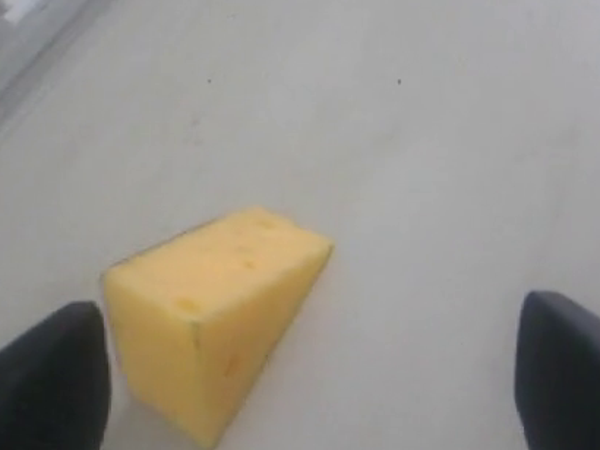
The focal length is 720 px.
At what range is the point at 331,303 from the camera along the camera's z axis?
22.0cm

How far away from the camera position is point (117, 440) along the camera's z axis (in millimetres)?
214

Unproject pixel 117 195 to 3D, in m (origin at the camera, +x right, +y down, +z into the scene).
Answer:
(-0.067, -0.011, 0.266)

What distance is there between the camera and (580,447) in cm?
9.7

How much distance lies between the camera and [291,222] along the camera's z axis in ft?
0.772

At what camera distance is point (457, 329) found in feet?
0.675

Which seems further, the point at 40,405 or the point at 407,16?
the point at 407,16

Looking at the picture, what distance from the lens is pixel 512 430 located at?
18.8 cm

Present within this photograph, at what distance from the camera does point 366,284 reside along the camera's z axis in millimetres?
220

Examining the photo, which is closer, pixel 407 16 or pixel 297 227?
pixel 297 227

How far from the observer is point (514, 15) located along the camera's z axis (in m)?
0.265

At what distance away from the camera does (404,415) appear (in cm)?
19.7

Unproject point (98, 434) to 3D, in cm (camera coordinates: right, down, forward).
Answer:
(-3.2, 3.3, 11.9)

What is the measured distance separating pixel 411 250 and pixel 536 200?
41 millimetres

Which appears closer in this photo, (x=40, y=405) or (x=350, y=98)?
(x=40, y=405)

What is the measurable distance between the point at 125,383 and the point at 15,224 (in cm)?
8.5

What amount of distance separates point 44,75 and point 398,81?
15.4 centimetres

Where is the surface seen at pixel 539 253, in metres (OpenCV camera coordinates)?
(0.070, 0.008, 0.212)

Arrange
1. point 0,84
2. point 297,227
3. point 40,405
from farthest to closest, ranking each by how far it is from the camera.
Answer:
point 0,84 → point 297,227 → point 40,405

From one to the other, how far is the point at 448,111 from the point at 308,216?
0.062m

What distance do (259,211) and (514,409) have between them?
100 millimetres

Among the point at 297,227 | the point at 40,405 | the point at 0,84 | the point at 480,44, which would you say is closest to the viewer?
the point at 40,405

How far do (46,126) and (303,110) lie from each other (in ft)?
0.359
